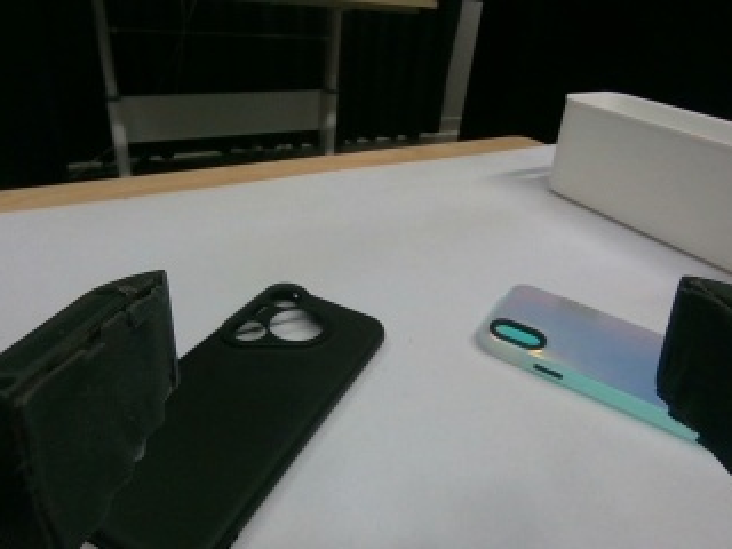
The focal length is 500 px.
Input: For this image, determine the depth of the iridescent case located at (584, 348). Measure in centimetres. No need to be exact. Number only.
Output: 28
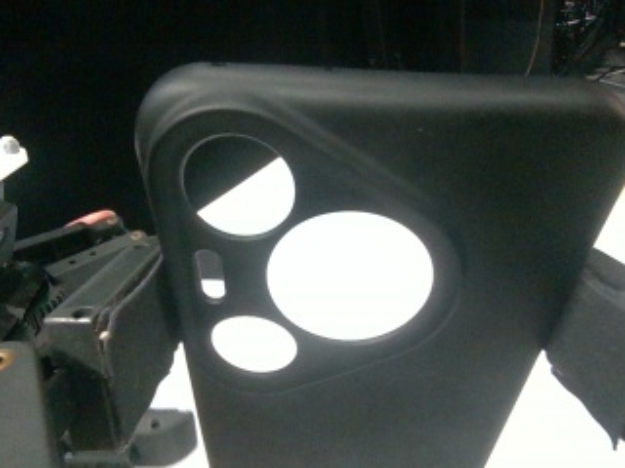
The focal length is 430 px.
Input: For this image, determine the depth of the point at (73, 359). Measure in centimetres. No need to be exact. Number only.
Output: 7
